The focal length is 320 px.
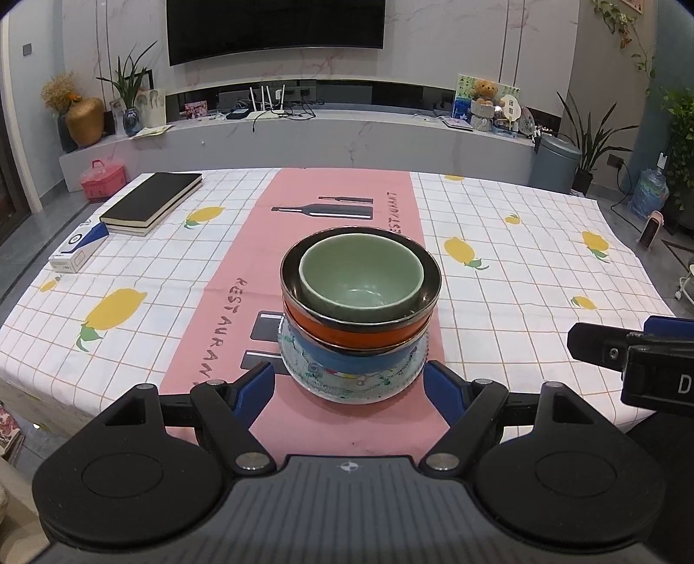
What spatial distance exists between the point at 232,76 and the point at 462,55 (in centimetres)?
137.0

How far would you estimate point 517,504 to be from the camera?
0.140 feet

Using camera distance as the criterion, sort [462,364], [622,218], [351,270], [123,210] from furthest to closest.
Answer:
[622,218] → [123,210] → [462,364] → [351,270]

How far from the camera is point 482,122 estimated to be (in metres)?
1.563

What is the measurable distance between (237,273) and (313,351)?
231 mm

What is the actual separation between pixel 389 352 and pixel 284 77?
1913 mm

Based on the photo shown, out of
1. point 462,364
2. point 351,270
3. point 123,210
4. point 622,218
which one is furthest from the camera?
point 622,218

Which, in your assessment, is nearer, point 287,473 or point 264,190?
point 287,473

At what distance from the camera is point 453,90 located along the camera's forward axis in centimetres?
159.1

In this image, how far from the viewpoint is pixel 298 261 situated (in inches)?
10.48

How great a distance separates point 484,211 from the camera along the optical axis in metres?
0.606

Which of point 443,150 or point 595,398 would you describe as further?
point 443,150

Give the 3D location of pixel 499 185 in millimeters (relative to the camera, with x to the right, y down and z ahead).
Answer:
(382, -263, 720)

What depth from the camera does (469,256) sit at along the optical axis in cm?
48.9

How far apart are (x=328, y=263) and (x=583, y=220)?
710 mm

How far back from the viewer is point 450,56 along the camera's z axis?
4.730 feet

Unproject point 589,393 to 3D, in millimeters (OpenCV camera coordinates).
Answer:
(295, 126, 299)

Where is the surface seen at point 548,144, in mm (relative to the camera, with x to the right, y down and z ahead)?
(1068, -777, 1358)

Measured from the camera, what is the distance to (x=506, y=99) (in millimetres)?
1519

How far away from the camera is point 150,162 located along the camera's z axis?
65.08 inches

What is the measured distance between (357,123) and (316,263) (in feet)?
5.024

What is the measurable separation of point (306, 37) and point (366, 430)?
72.32 inches

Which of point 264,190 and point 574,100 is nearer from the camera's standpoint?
point 264,190
